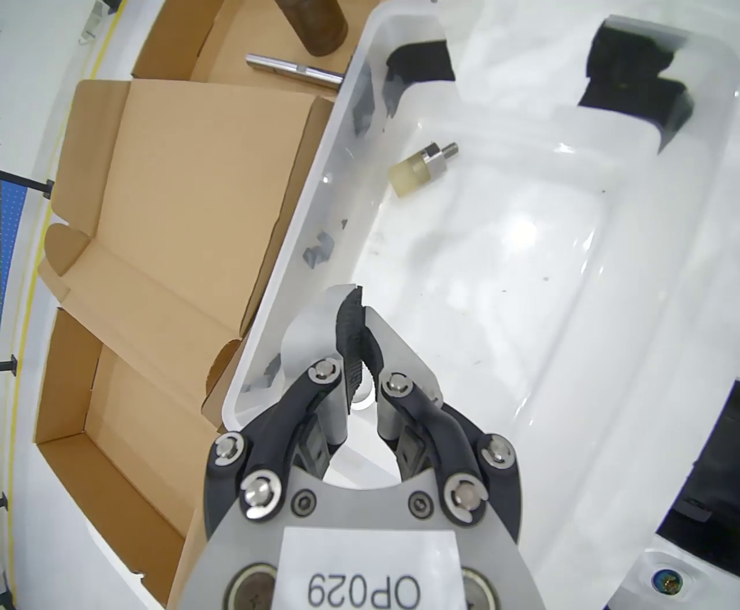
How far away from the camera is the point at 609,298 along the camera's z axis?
0.192 metres

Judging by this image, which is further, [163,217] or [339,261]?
[163,217]

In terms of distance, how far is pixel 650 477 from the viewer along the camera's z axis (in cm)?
17.6

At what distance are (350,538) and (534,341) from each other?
20.7cm

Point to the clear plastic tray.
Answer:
(324,190)

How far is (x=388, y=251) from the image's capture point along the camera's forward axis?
0.812ft

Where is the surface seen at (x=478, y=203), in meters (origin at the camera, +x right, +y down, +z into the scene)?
(0.097, -0.089, 0.225)

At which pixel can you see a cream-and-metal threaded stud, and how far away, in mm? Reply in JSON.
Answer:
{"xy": [422, 168], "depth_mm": 222}

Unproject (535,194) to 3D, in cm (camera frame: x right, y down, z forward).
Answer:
(13.7, -9.2, 21.1)

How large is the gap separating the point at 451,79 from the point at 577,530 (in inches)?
13.38

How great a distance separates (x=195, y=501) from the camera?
0.311 metres

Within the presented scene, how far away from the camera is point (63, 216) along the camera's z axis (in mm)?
317

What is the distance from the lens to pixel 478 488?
0.058 metres

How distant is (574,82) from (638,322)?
194 millimetres

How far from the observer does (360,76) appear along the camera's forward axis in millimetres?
169

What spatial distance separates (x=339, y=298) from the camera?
0.121 metres

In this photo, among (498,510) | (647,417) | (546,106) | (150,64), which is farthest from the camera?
(150,64)

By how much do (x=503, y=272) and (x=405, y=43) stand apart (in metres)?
0.172
